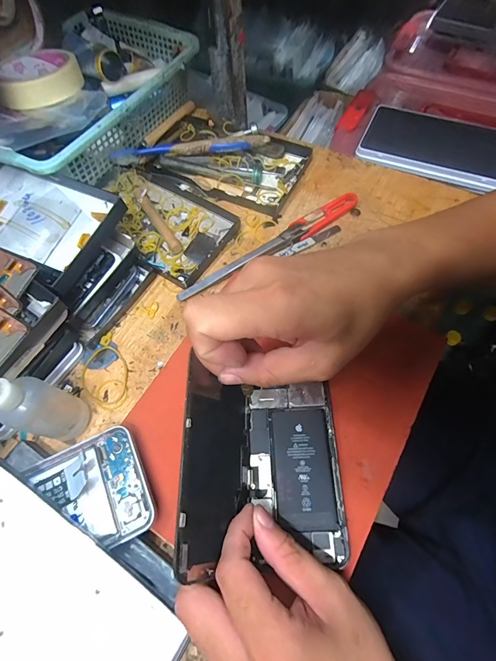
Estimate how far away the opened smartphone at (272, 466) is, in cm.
23.5
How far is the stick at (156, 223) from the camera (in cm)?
37.5
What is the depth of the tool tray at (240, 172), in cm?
40.7
